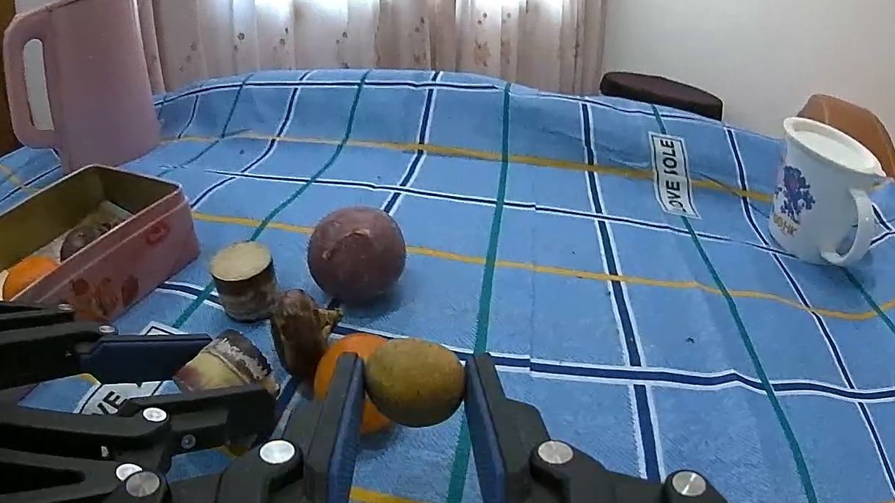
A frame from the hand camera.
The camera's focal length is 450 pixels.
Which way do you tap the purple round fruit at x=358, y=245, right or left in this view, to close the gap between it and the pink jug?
left
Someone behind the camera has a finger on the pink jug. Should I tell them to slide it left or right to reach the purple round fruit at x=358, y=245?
right
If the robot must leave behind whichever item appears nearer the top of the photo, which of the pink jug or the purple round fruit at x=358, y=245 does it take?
the purple round fruit
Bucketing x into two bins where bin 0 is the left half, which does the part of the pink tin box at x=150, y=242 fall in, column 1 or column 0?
column 0
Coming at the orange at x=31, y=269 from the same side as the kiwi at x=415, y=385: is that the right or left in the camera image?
right
